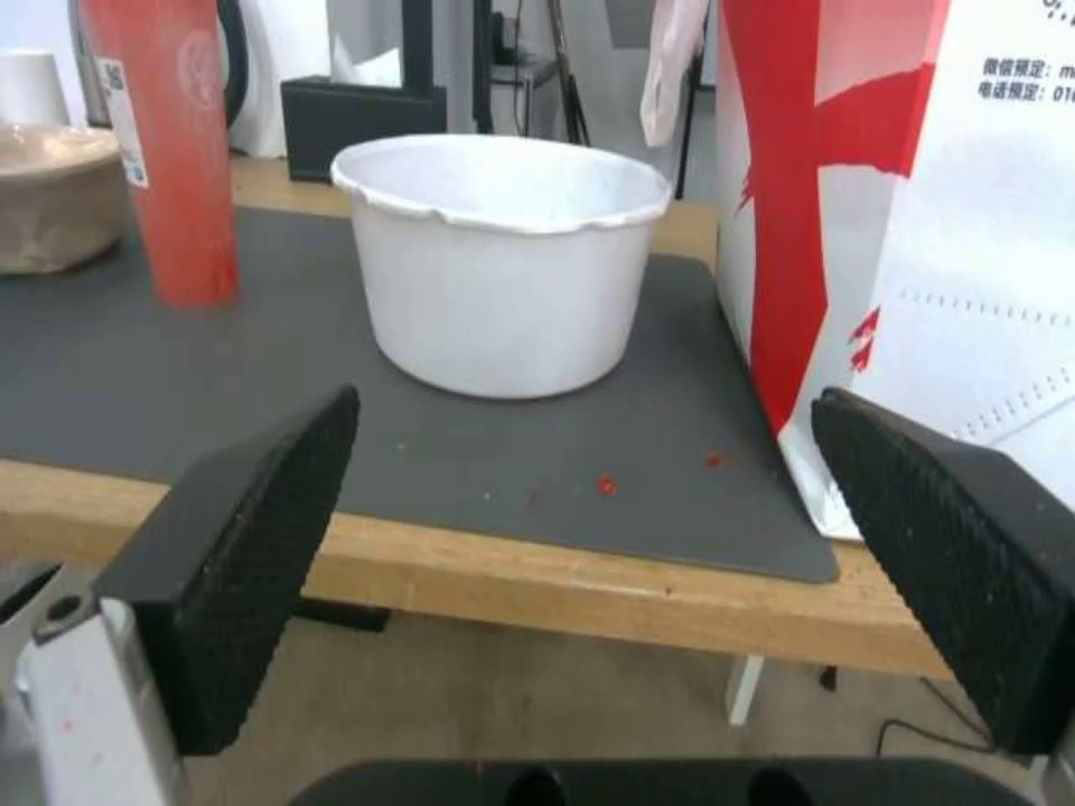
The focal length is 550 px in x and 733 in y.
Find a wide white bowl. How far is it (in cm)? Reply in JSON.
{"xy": [505, 263], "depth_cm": 29.0}
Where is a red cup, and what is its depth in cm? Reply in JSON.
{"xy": [162, 144], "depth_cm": 36.5}
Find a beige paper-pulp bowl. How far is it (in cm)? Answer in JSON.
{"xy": [50, 195], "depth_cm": 40.5}
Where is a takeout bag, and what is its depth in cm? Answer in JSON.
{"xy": [907, 225], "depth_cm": 20.4}
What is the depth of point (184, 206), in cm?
38.4
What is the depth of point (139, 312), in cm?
39.9
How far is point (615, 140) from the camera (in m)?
2.813
